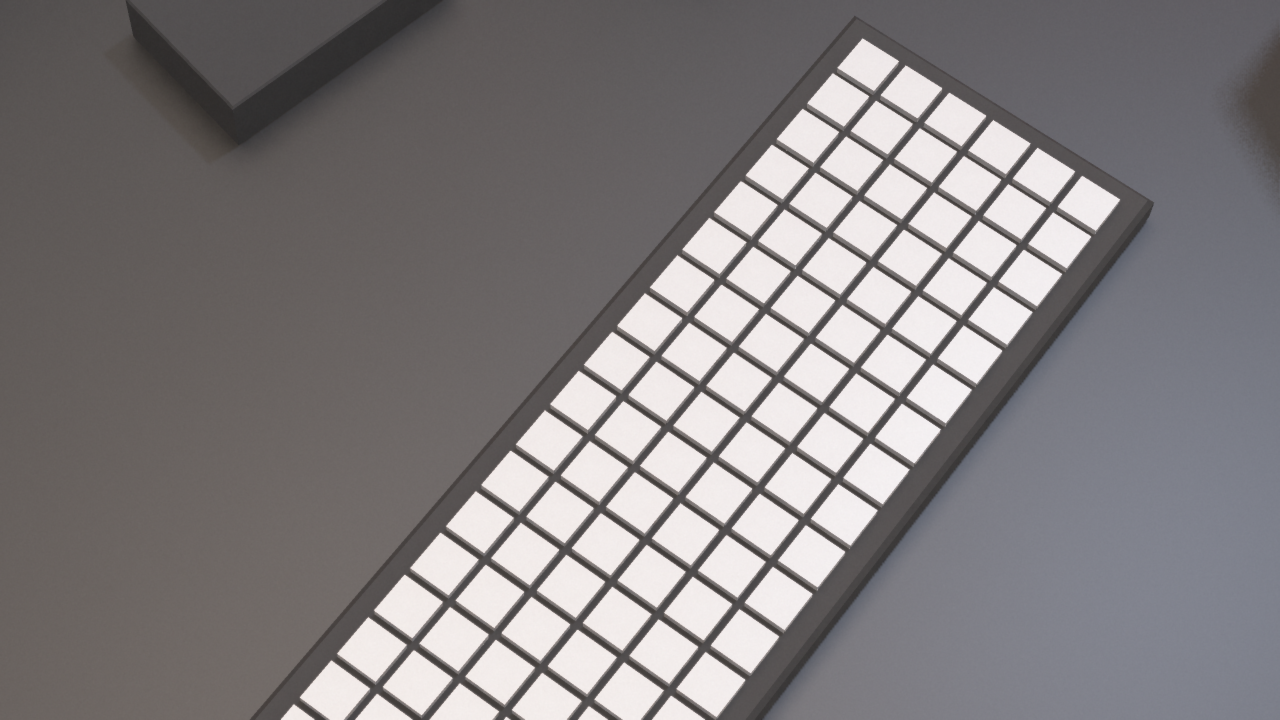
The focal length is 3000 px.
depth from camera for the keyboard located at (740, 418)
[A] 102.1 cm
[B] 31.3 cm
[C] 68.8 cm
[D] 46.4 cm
[A]
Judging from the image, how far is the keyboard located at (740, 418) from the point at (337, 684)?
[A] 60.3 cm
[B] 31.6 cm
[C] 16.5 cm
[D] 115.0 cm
[C]
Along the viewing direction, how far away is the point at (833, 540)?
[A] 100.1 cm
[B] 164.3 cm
[A]
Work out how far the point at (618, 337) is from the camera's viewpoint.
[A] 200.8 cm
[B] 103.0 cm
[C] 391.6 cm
[B]
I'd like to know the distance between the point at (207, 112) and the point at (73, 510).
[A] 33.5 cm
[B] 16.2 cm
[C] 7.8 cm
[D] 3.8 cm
[B]
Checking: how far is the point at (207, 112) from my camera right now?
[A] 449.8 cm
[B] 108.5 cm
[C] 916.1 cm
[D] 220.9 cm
[B]
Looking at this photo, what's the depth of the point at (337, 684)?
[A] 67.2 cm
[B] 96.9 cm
[B]
